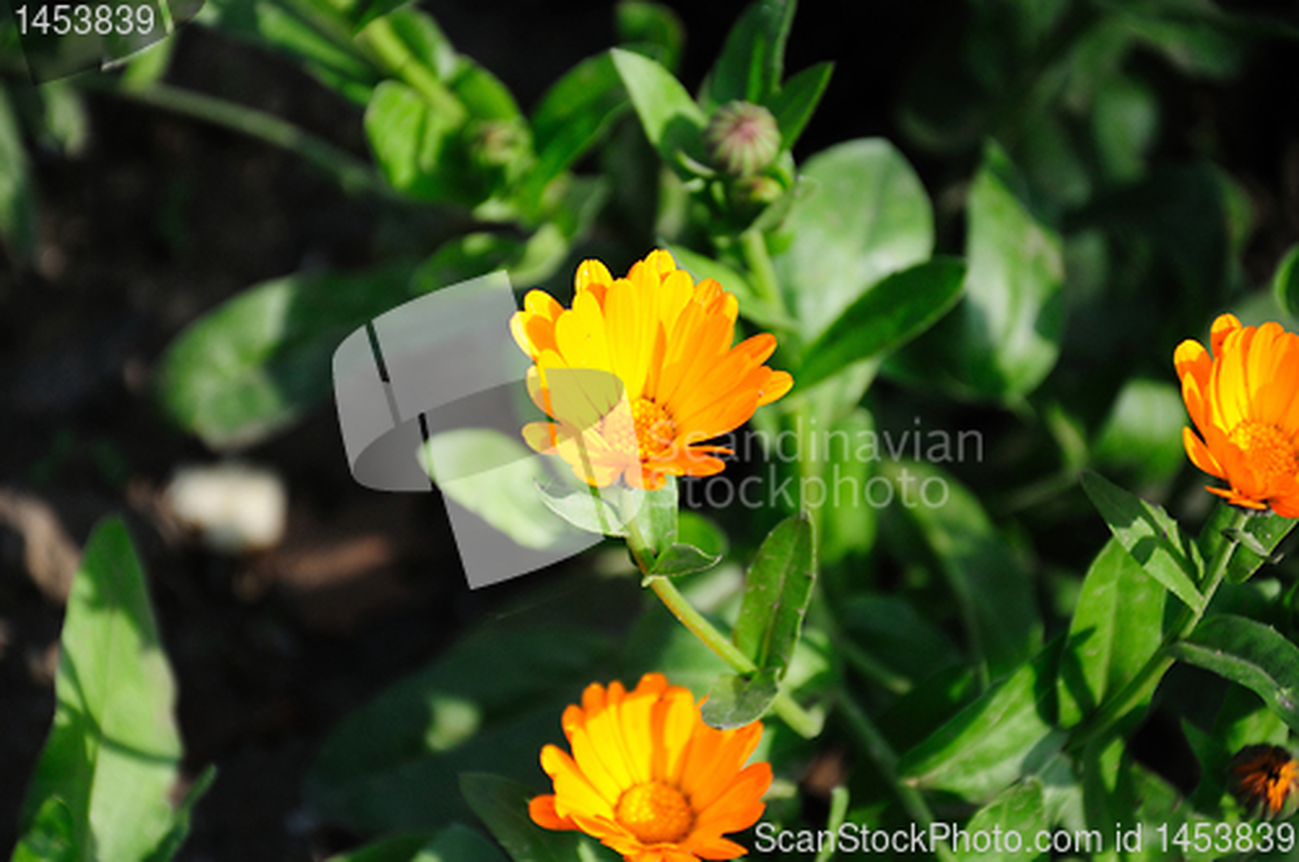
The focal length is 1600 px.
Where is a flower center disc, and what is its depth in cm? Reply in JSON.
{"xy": [655, 813], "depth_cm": 27.8}
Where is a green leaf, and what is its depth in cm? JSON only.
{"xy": [455, 725], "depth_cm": 36.9}
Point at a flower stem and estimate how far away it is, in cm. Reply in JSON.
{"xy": [1160, 658], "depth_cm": 28.0}
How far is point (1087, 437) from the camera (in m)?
0.394
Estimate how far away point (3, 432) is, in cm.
45.8
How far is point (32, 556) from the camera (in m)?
0.422
